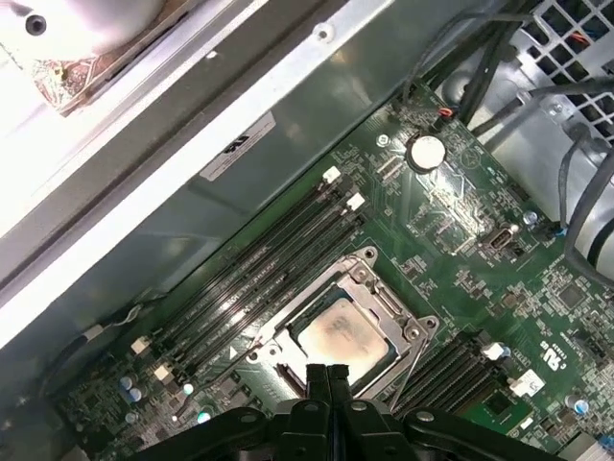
distance from the spot at (195, 191) to the spot at (454, 57)? (in cm) Round it.
=> 21 cm
What depth does the camera see the spot at (195, 191) at? (in cm) Round it.
=> 13 cm
Any idea how far the spot at (37, 216) is from the spot at (115, 417)? (in cm) Round it.
=> 20 cm
Let me know the depth of the spot at (599, 445). (in cm) Round it.
=> 22 cm
Work out which of the spot at (37, 216) and the spot at (122, 23) is closer to the camera.
=> the spot at (37, 216)
Is it more than 51 cm from the camera to the spot at (115, 417)? Yes or no?
=> no
